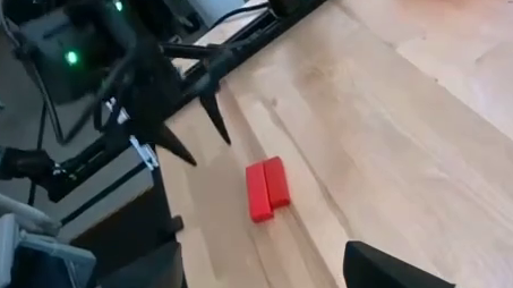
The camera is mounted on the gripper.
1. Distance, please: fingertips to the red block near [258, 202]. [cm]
38.8 centimeters
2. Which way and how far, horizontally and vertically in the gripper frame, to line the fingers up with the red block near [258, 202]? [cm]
2.8 centimeters to the right; 13.2 centimeters down
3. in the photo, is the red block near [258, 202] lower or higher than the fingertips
higher
